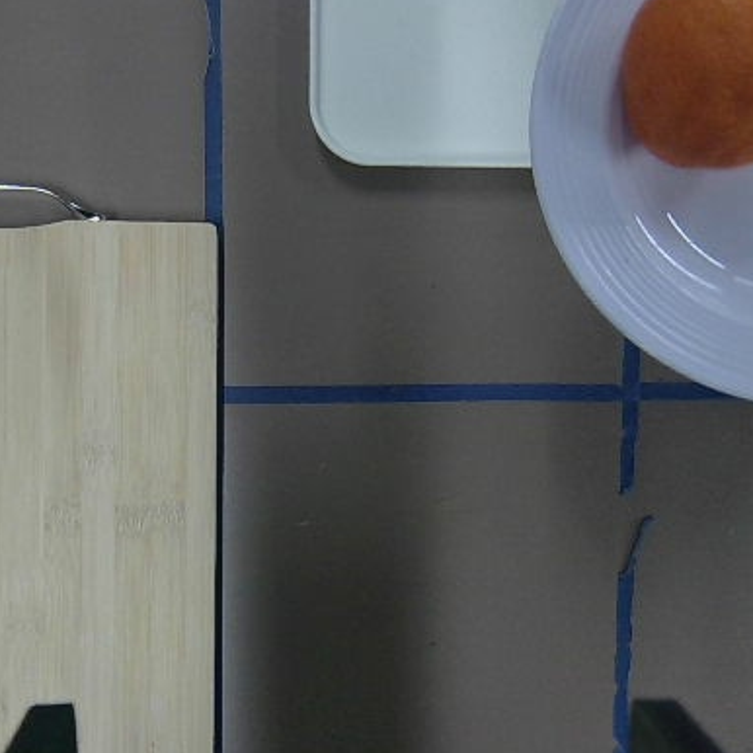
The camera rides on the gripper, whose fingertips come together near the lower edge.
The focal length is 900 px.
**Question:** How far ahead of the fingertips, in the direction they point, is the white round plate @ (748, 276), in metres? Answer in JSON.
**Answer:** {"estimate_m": 0.25}

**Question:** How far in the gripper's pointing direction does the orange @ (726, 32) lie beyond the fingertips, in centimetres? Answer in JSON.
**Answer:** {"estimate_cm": 19}

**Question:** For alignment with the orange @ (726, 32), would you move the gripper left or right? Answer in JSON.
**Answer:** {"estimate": "right"}

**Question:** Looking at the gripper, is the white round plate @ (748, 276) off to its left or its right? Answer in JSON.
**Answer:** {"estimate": "right"}

